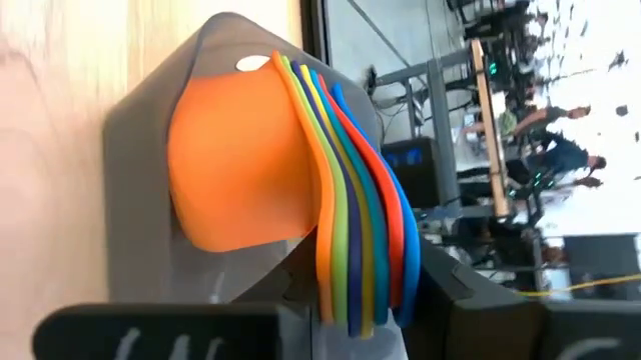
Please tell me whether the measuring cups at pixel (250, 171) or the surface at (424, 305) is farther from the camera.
measuring cups at pixel (250, 171)
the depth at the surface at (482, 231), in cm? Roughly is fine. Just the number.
258
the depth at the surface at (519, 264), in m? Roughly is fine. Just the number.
2.36
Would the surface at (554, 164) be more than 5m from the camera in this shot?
no
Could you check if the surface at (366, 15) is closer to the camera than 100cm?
no
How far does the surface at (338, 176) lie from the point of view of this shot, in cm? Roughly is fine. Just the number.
9
